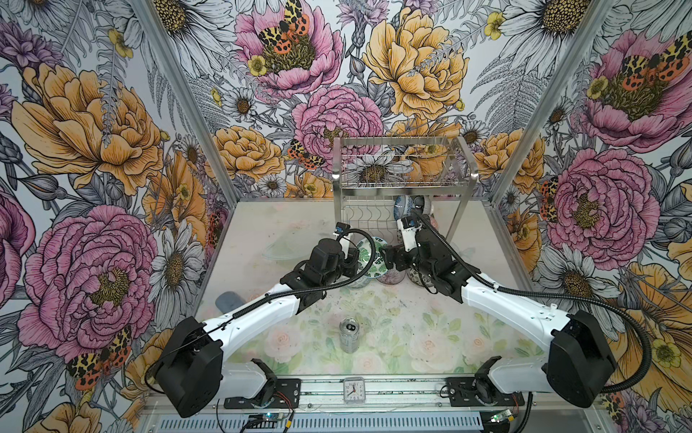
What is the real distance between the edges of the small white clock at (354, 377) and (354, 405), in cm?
6.6
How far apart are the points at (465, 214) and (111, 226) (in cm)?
93.5
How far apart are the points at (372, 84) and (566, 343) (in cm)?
84.1
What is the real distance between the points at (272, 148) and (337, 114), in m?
0.288
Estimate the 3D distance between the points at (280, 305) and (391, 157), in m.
0.772
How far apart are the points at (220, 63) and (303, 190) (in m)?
0.549
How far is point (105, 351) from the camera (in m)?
0.619
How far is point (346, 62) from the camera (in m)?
0.835
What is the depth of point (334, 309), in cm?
91.0
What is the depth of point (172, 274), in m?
0.843
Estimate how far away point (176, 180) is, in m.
0.866
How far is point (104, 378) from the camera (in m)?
0.615
